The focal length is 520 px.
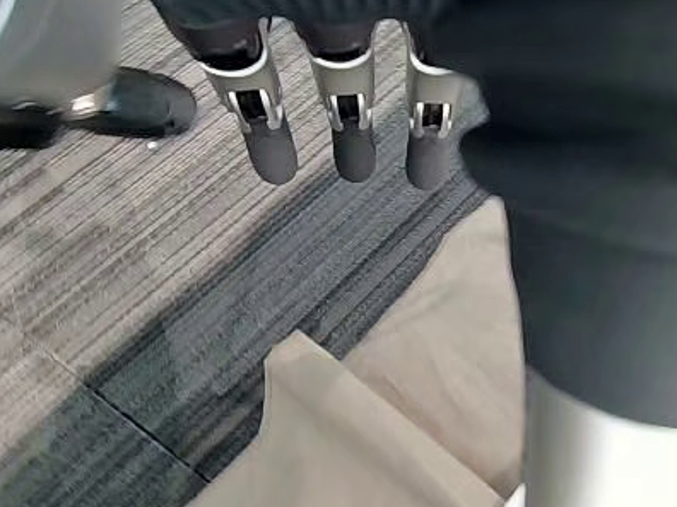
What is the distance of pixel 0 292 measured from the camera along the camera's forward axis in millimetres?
579

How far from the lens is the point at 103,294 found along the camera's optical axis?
596mm

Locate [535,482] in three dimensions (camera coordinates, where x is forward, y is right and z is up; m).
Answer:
(0.074, 0.029, -0.033)

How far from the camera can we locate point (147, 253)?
61.1 centimetres

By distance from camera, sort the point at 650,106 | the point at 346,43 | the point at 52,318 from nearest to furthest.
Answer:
the point at 650,106 → the point at 346,43 → the point at 52,318

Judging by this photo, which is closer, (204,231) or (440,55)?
(440,55)

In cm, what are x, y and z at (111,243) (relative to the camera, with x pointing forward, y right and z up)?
(60.4, -25.1, 1.2)

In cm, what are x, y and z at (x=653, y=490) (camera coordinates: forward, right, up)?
(6.4, 4.0, -3.0)

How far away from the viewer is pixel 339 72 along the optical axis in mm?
149

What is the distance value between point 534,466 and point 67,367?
0.601 m

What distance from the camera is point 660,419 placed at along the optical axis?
5.9cm

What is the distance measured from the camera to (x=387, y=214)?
2.069 feet

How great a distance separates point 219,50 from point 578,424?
0.110 m

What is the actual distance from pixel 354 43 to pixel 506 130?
8.4 centimetres

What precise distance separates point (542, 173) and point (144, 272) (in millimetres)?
602

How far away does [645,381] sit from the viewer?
0.192ft

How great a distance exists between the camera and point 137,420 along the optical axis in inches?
22.37

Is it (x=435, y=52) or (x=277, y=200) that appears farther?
(x=277, y=200)

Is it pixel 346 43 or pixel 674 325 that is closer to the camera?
pixel 674 325

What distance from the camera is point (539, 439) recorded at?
7.2 cm

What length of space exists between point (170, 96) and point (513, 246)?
1.990 feet

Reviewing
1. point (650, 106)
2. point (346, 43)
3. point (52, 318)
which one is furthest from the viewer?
point (52, 318)

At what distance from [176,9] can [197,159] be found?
22.16 inches
